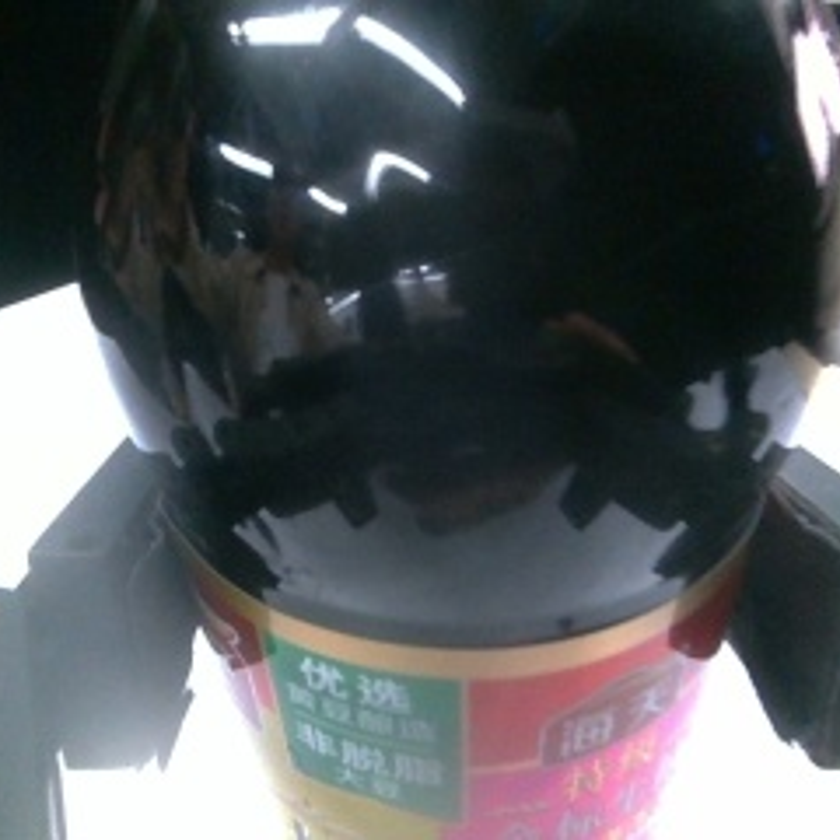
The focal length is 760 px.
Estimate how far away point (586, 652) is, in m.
0.062
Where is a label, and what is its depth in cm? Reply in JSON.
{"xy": [425, 743], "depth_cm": 6.7}
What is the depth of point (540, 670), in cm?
6.2
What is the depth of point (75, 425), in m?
0.330
